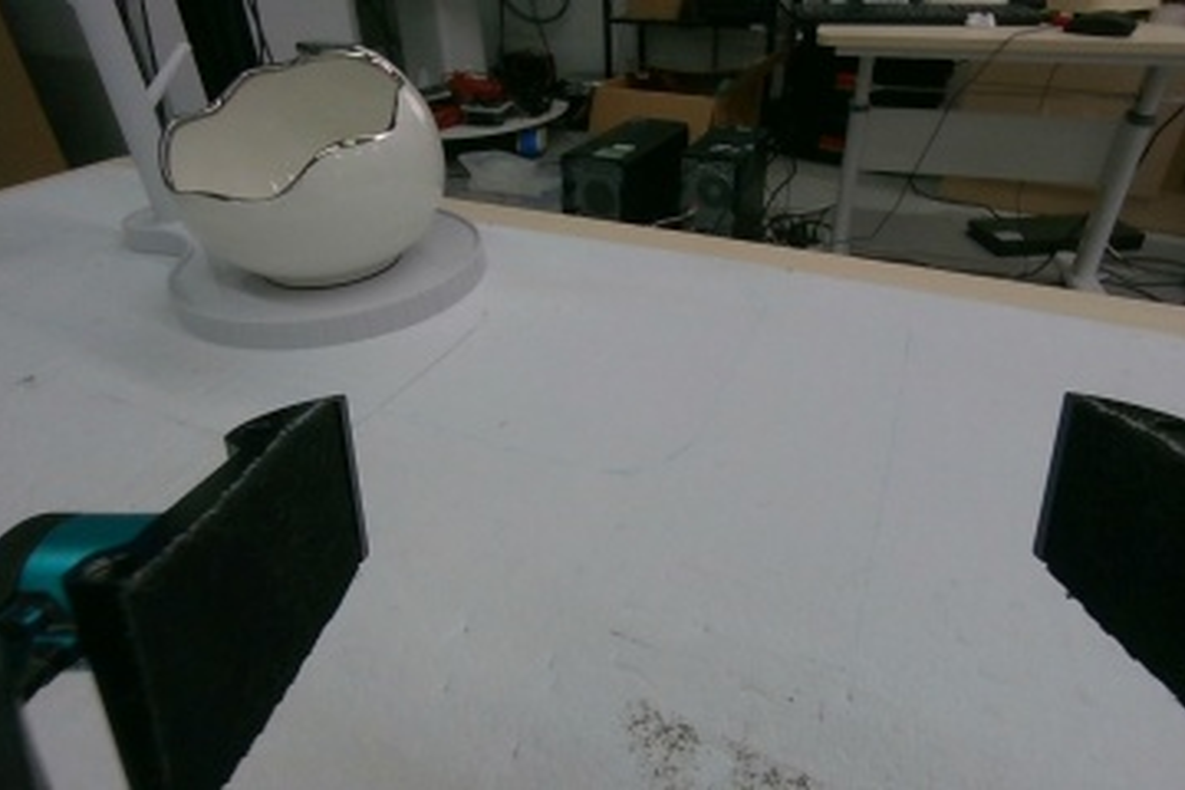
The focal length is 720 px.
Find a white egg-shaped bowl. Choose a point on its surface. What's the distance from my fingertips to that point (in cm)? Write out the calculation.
Where the fingertips would meet: at (678, 435), depth ≈ 11.2 cm
White egg-shaped bowl: at (327, 110), depth ≈ 39.2 cm
Ahead = object depth - fingertip depth = 39.2 - 11.2 = 28.0 cm
Right of the fingertips ≈ -17.0 cm
Down from the fingertips ≈ -16.3 cm
Total distance = √(ahead² + right² + down²) = √(28.0² + (-17.0)² + (-16.3)²) = 36.6 cm
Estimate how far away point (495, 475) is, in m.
0.262
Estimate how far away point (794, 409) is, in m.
0.292
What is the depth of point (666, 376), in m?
0.314
